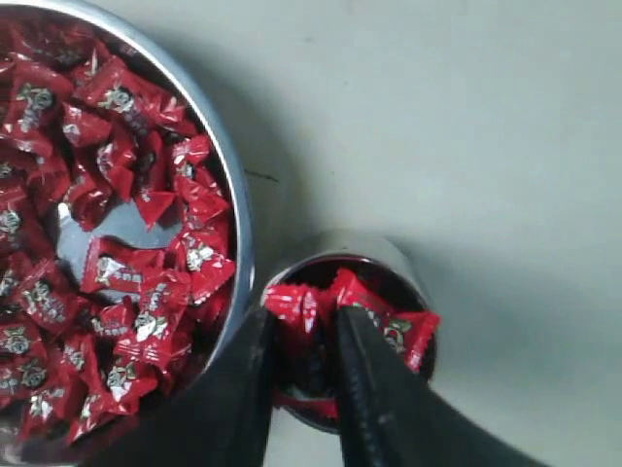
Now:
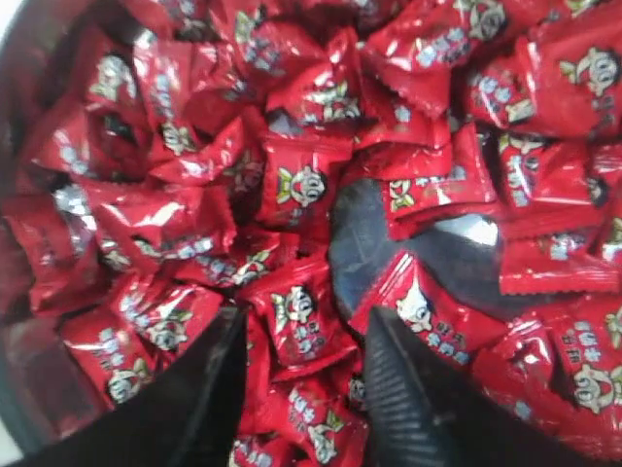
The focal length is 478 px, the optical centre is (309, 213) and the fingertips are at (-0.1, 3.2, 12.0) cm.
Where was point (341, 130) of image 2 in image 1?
[11, 183]
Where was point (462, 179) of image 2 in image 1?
[83, 182]
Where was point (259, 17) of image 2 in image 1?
out of view
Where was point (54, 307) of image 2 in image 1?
out of view
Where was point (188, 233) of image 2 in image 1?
out of view
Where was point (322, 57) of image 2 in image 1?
out of view
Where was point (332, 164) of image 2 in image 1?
[18, 203]
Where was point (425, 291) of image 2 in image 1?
[110, 252]
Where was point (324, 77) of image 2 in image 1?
out of view
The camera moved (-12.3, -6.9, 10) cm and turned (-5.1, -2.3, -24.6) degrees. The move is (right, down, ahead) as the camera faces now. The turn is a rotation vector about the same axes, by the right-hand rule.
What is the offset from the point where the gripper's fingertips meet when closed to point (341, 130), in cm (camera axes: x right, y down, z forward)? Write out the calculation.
Same point in image 1: (11, 183)
Lens distortion: small
Corrected for the turn = (11, 183) rotated by (5.1, 2.3, 24.6) degrees = (79, 25)
Parallax in x = 79 - 341 = -262 px
Pixels from centre = 79 - 309 = -230 px
Depth = (focal length · move right - pixels from centre · move ahead) / parallax = (478 · (-12.3) - (-230) · 10) / (-262) = (-5879.4 - (-2300)) / (-262) = -3579.4 / (-262) = 13.7 cm
Right of the camera = (x - centre x) · depth / focal length = (341 - 309) · 13.7 / 478 = 0.9 cm
Down from the camera = (y - centre y) · depth / focal length = (130 - 213) · 13.7 / 478 = -2.4 cm
From the fingertips = (right, down, depth) - fingertips = (0.9, -2.4, 13.7) - (-0.1, 3.2, 12.0) = (1.0, -5.6, 1.7) cm
Would the fingertips close on that exact spot? no
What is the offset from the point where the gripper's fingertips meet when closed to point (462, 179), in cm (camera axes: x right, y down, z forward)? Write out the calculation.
Same point in image 1: (83, 182)
Lens distortion: small
Corrected for the turn = (83, 182) rotated by (5.1, 2.3, 24.6) degrees = (144, 53)
Parallax in x = 144 - 462 = -318 px
Pixels from centre = 144 - 309 = -165 px
Depth = (focal length · move right - pixels from centre · move ahead) / parallax = (478 · (-12.3) - (-165) · 10) / (-318) = (-5879.4 - (-1650)) / (-318) = -4229.4 / (-318) = 13.3 cm
Right of the camera = (x - centre x) · depth / focal length = (462 - 309) · 13.3 / 478 = 4.3 cm
Down from the camera = (y - centre y) · depth / focal length = (179 - 213) · 13.3 / 478 = -0.9 cm
From the fingertips = (right, down, depth) - fingertips = (4.3, -0.9, 13.3) - (-0.1, 3.2, 12.0) = (4.4, -4.1, 1.3) cm
Would the fingertips close on that exact spot? no
